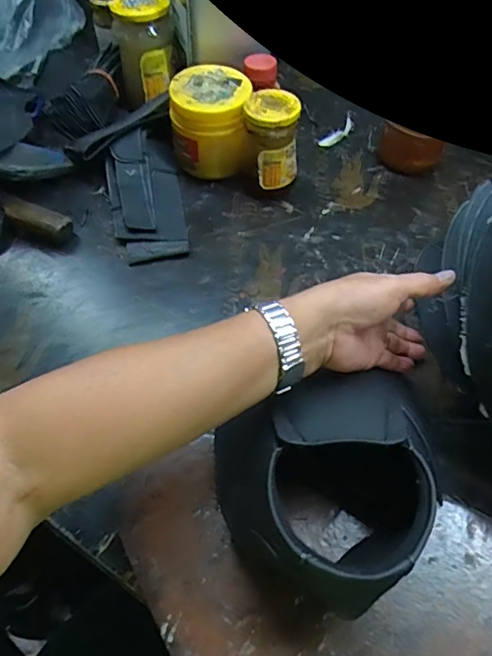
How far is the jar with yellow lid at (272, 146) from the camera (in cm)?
55.7
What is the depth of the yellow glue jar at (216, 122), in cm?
57.9
